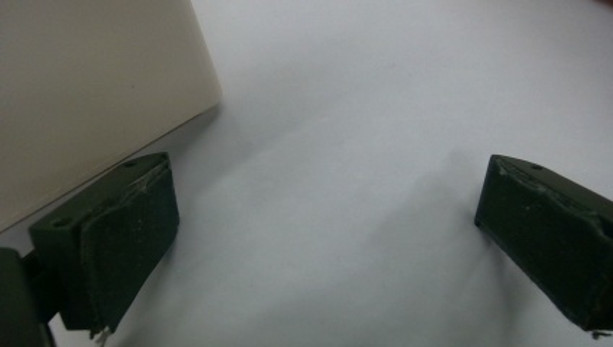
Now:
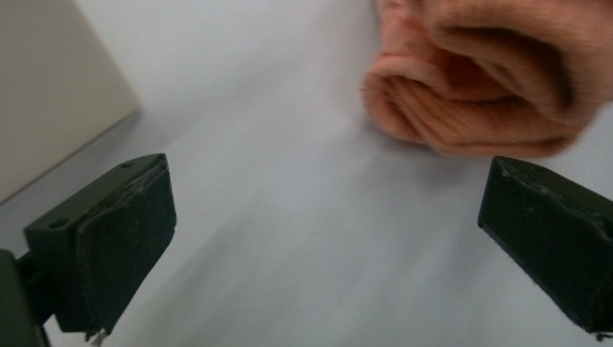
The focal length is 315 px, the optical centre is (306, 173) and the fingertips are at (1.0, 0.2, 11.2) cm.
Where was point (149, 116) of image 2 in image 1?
[234, 112]
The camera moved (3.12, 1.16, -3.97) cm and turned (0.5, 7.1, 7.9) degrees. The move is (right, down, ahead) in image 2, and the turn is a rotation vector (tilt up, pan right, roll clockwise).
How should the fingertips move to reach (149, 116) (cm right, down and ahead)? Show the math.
In image 1: (234, 112)
Lens distortion: small
With the camera's turn undone = (234, 112) rotated by (-0.5, -7.1, -7.9) degrees = (184, 126)
Parallax in x = 184 − 149 = 35 px
Pixels from centre = 184 − 306 = -122 px
Depth = (focal length × move right − pixels from centre × move ahead) / parallax = (315 × 3.12 − (-122) × (-3.97)) / 35 = (982.8 − 484.34) / 35 = 498.46 / 35 = 14.2 cm
Right of the camera = (x − centre x) × depth / focal length = (149 − 306) × 14.2 / 315 = -7.1 cm
Down from the camera = (y − centre y) × depth / focal length = (116 − 173) × 14.2 / 315 = -2.6 cm
From the fingertips = (right, down, depth) − fingertips = (-7.1, -2.6, 14.2) − (1.0, 0.2, 11.2) = (-8.1, -2.8, 3.0) cm
Between the fingers? no
